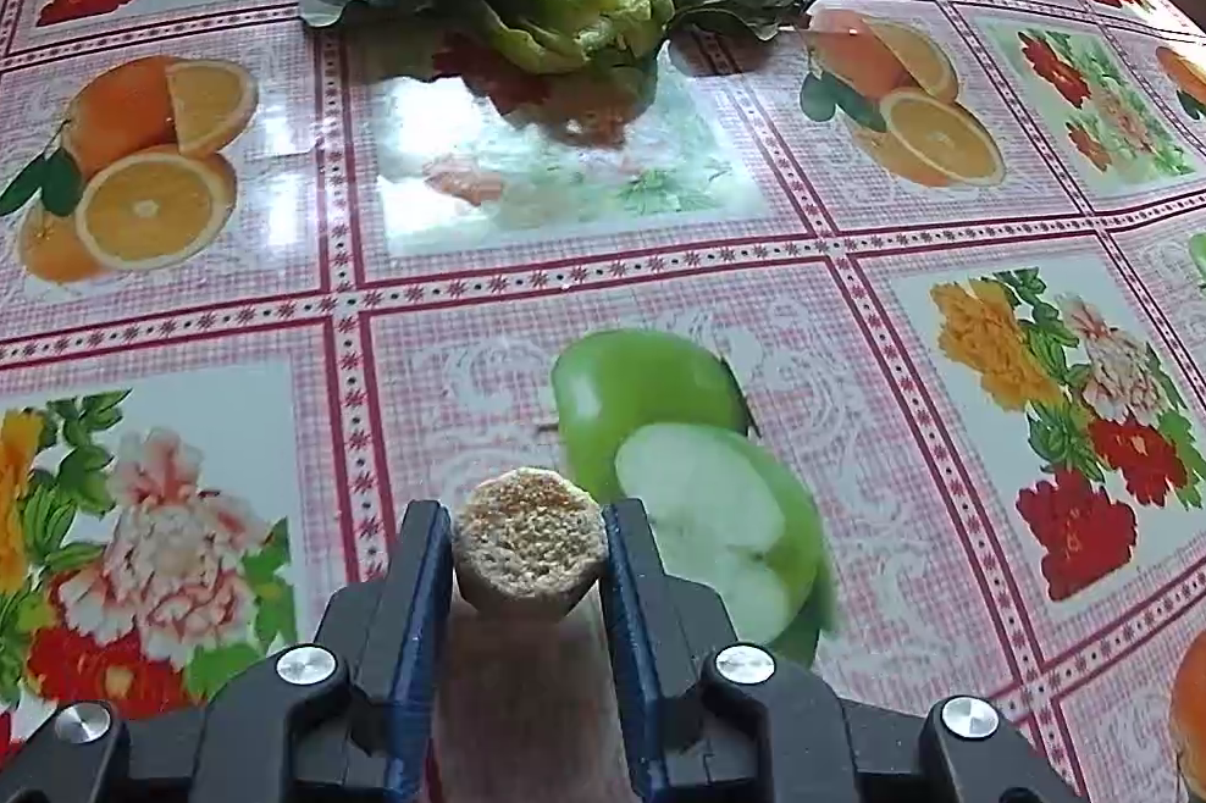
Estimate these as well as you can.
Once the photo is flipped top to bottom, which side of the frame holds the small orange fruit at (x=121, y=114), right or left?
left
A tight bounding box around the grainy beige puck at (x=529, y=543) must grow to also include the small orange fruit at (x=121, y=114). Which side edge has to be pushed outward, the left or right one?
left
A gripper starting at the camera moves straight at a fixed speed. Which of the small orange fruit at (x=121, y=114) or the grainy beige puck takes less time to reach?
the grainy beige puck
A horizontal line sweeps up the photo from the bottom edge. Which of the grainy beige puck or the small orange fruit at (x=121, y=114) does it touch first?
the grainy beige puck
